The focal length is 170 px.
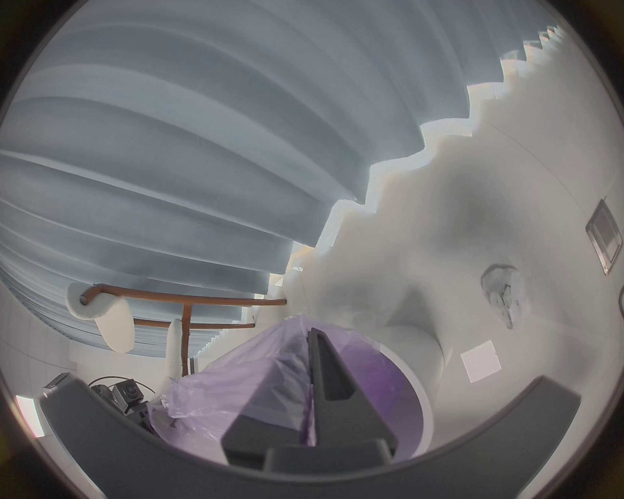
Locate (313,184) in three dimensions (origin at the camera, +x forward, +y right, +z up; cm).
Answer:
(46.4, 0.5, 18.7)

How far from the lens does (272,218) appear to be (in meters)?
0.461

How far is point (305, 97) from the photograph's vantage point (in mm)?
283

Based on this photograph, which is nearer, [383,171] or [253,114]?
[253,114]

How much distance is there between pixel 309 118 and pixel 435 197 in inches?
13.89

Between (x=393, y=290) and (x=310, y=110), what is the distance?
469mm

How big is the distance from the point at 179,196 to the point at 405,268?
1.816ft

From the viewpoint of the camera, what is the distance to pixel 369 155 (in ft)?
1.426

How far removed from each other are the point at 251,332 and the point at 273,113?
3.377ft

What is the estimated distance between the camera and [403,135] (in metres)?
0.332

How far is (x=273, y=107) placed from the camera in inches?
10.03

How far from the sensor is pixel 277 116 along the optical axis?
26.2 centimetres

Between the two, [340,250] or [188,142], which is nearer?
[188,142]

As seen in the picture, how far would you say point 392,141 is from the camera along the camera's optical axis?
359 millimetres

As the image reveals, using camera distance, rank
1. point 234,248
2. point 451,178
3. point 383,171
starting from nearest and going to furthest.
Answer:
point 451,178 → point 383,171 → point 234,248

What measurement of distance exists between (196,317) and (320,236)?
2.670 ft

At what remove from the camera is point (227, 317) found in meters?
0.907

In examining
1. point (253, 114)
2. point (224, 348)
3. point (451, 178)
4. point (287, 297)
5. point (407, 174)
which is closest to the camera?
point (253, 114)

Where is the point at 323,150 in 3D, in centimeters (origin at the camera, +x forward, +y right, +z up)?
(34.3, 2.6, 22.3)

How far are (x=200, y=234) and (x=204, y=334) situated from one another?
1.411 metres

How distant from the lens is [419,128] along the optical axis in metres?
0.328

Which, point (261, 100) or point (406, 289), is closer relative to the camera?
point (261, 100)

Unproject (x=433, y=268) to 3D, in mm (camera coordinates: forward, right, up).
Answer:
(330, 276, -42)
